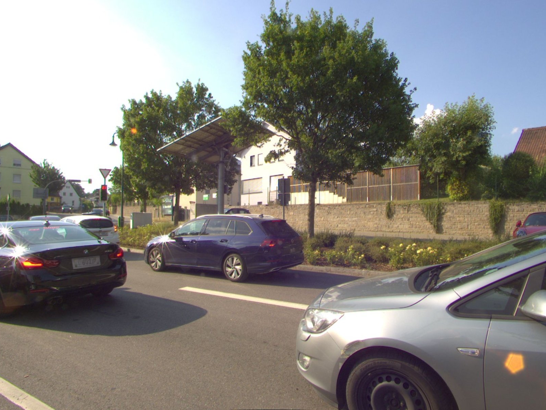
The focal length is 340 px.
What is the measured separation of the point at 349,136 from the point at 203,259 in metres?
5.75

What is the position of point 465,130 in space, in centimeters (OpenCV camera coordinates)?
(1207, -447, 2121)

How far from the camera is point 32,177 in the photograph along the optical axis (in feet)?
200

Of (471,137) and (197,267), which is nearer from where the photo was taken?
(197,267)

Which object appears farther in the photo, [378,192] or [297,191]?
[297,191]

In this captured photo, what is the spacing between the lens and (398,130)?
9.33m

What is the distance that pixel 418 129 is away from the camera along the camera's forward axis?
9548mm

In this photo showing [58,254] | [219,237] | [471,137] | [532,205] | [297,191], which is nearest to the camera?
[58,254]

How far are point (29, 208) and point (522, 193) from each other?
5920 centimetres

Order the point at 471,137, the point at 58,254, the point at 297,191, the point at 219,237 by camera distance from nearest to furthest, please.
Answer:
the point at 58,254
the point at 219,237
the point at 471,137
the point at 297,191

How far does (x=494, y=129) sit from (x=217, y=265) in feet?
68.3

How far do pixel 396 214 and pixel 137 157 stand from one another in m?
16.9

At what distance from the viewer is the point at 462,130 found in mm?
20866

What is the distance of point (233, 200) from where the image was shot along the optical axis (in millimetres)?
58090

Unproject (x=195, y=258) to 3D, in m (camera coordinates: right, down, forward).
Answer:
(-1.87, 1.25, 8.02)

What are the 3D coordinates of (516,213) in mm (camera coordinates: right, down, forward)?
(13027, 442, 18111)

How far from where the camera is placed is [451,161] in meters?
19.9

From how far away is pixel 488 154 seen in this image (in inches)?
840

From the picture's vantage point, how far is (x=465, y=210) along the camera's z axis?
20.0 m

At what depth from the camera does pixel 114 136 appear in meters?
22.5

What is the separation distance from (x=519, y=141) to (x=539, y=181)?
2279 cm

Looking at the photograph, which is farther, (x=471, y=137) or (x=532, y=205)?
(x=471, y=137)

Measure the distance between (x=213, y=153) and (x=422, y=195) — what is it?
18940mm
